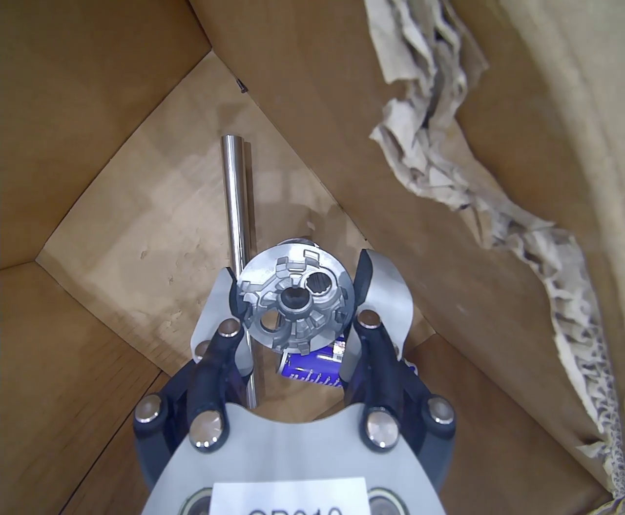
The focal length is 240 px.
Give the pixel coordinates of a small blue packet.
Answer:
(313, 369)

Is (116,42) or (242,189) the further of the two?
(242,189)

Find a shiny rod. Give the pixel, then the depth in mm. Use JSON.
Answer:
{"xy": [233, 194], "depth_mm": 161}

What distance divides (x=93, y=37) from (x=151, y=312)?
0.185 m

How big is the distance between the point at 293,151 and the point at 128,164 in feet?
0.395

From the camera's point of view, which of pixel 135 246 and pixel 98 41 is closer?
pixel 98 41

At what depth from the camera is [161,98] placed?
152mm

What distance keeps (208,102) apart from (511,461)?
29.0 centimetres

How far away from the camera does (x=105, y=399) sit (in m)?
0.159

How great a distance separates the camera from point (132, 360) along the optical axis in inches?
7.71

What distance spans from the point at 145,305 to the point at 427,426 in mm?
215

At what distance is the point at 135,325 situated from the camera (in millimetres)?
199

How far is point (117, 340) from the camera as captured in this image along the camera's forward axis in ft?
0.648

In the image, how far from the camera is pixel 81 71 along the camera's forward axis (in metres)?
0.091

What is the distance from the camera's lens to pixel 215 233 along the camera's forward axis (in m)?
0.183

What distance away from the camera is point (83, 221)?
0.174m

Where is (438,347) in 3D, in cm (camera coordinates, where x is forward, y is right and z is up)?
(21.0, 11.7, -8.4)

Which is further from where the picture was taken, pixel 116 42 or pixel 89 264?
pixel 89 264

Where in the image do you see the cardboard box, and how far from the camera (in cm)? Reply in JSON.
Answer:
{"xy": [145, 220], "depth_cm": 17.8}

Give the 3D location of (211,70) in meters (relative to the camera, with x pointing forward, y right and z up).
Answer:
(0.153, -0.066, 0.125)
